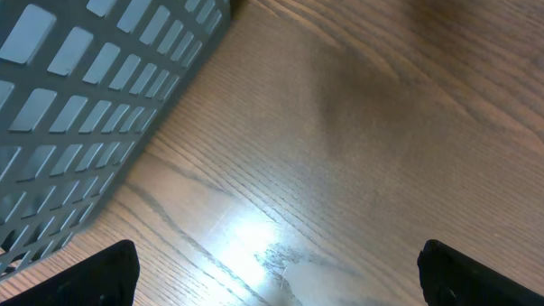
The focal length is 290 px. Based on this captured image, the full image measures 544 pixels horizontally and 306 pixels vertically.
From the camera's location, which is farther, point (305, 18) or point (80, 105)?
point (305, 18)

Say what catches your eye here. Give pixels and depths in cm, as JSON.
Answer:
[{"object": "grey basket", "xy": [66, 98], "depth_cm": 16.4}]

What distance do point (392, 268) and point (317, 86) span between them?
19.1cm

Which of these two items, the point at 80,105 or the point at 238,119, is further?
the point at 238,119

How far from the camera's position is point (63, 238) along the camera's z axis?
27.6cm

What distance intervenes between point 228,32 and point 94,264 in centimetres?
27.5

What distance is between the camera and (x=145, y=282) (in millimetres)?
319

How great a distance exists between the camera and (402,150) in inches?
10.88

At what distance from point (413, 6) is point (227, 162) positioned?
0.776ft

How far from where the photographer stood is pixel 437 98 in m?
0.272

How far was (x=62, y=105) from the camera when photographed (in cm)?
16.5

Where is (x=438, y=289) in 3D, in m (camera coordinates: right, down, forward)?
(0.046, 0.038, 0.080)

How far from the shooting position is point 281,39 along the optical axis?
29.6cm

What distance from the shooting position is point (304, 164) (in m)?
0.292

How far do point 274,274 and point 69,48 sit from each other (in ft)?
0.830

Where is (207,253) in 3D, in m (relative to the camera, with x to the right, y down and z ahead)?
(-0.067, 0.105, 0.307)

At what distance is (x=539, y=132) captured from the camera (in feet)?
0.845

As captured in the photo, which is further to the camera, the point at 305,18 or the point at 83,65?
the point at 305,18
